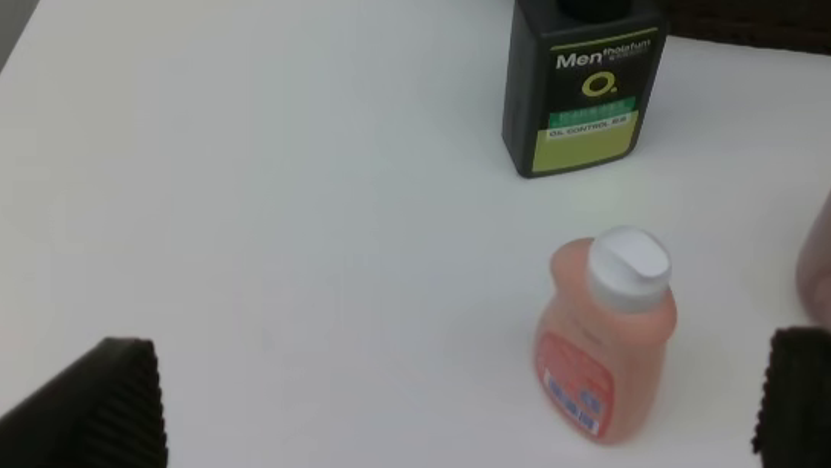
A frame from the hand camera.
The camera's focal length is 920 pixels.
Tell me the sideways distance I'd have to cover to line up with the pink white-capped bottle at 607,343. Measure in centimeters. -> Right: 6.8 cm.
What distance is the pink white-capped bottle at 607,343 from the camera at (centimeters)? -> 38.1 cm.
